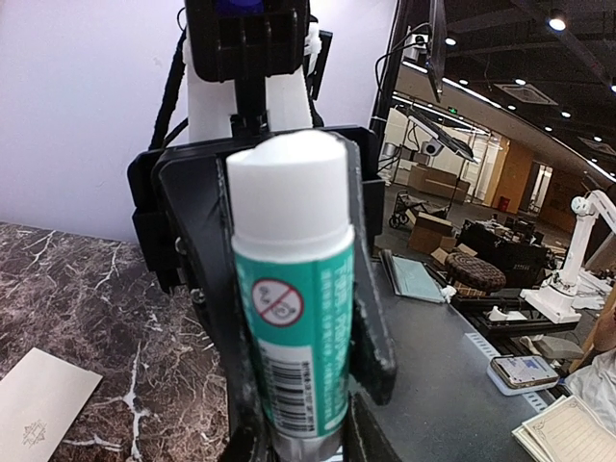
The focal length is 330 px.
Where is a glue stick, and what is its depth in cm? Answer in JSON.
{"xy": [294, 235], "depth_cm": 5.4}
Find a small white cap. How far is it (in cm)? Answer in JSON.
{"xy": [290, 182], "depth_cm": 5.1}
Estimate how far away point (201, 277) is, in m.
0.076
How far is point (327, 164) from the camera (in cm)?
5.2
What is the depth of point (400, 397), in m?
0.392
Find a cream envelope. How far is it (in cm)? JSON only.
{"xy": [45, 390], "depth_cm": 25.8}
